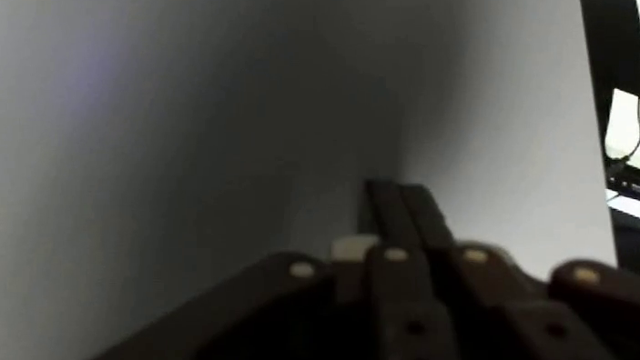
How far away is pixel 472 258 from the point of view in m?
0.14

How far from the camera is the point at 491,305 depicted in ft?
0.37

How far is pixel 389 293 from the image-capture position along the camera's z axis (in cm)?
11.5

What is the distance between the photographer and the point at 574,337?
0.332 feet

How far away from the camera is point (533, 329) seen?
0.10 m

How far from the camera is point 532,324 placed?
104 mm
